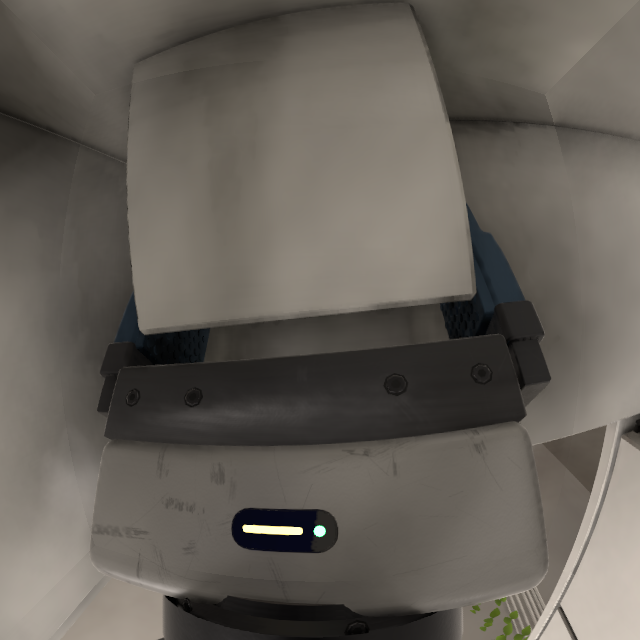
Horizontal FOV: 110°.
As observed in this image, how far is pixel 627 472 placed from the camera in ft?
0.45

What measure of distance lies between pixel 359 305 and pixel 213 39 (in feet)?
0.27

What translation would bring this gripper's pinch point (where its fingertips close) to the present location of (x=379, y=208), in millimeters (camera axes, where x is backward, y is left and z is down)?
(61, -16, 5)

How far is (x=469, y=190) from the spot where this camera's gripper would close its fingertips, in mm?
84

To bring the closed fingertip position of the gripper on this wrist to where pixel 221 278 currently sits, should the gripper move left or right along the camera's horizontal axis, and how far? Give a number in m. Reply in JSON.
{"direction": "left", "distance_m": 0.019}

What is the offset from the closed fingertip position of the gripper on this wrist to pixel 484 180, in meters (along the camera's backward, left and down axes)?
(-0.012, -0.084, -0.040)

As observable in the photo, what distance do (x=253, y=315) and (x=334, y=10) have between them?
84 mm

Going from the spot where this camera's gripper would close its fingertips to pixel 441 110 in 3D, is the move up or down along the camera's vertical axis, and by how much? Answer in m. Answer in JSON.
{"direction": "up", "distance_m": 0.020}

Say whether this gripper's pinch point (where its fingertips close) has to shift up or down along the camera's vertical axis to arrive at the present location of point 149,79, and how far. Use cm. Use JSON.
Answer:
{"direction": "up", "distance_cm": 4.0}

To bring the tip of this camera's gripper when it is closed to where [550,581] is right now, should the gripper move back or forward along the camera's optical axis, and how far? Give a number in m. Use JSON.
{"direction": "forward", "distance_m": 1.097}

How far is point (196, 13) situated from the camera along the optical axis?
0.06 metres

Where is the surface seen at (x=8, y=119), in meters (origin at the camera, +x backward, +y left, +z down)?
(-0.064, 0.108, -0.070)

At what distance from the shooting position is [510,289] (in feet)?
0.26

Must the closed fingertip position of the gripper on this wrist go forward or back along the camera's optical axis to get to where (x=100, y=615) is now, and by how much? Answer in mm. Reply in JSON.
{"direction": "forward", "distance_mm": 1196}

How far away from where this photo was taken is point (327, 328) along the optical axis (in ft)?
0.52

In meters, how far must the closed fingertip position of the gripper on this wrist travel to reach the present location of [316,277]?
0.06

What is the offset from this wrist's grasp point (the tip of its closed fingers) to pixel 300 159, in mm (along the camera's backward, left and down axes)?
(60, 1, -7)

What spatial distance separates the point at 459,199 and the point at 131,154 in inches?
3.29

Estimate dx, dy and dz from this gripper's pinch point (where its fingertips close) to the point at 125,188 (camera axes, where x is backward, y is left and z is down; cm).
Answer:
(-1.1, 9.5, -3.8)

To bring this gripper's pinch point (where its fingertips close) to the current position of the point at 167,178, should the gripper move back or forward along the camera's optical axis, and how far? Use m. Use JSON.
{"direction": "back", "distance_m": 0.056}
